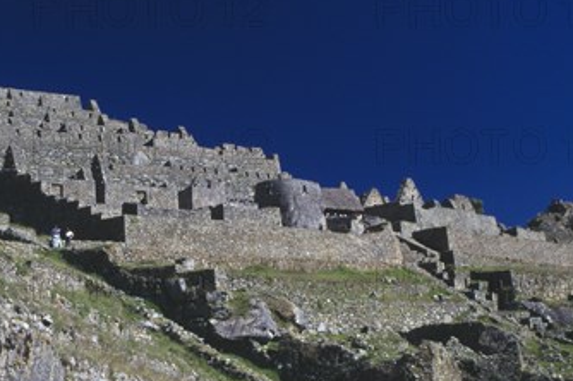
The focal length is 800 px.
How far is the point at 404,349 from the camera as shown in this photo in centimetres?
2413

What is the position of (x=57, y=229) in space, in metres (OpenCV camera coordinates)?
(-7.71, 1.31, 26.22)

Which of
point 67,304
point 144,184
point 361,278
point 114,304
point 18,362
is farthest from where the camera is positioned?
point 144,184

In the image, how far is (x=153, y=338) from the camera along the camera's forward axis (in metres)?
18.8

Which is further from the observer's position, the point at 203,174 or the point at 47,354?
the point at 203,174

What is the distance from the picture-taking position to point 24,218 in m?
29.5

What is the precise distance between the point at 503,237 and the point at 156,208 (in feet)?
83.2

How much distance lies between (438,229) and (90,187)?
67.9ft

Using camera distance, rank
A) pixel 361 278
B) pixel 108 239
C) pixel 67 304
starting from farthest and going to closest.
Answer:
pixel 361 278, pixel 108 239, pixel 67 304

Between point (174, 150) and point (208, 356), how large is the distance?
24.0 metres

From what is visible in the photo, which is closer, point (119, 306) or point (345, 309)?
point (119, 306)

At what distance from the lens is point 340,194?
163 ft

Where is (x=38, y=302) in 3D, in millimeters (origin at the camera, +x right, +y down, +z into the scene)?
(-3912, 1781, 12255)

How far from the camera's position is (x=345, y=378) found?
21421 mm

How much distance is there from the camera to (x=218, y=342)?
21667mm

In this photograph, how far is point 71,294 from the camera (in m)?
16.4

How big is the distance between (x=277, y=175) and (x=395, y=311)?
17.6m

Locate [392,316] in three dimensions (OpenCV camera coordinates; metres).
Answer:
(3.66, 4.43, 28.49)

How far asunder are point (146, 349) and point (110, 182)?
1836cm

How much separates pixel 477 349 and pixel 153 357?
41.4 feet

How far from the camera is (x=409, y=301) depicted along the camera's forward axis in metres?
30.1

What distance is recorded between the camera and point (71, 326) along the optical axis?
12.2m

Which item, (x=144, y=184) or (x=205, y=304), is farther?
(x=144, y=184)
